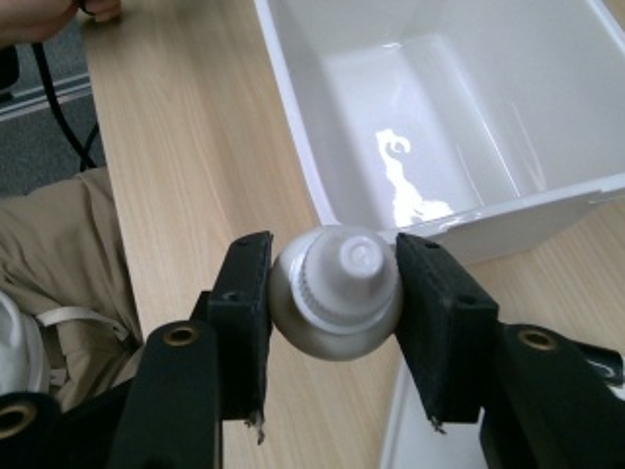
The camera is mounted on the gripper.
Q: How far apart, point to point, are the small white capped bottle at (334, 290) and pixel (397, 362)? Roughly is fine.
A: 23 cm.
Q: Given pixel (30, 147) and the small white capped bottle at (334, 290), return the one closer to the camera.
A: The small white capped bottle at (334, 290).
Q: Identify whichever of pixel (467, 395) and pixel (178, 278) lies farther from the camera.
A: Pixel (178, 278).
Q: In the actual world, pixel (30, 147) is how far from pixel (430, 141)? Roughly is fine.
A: 119 cm.
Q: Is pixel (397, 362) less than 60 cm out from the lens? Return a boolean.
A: True
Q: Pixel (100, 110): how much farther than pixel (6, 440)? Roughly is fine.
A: 33 cm.
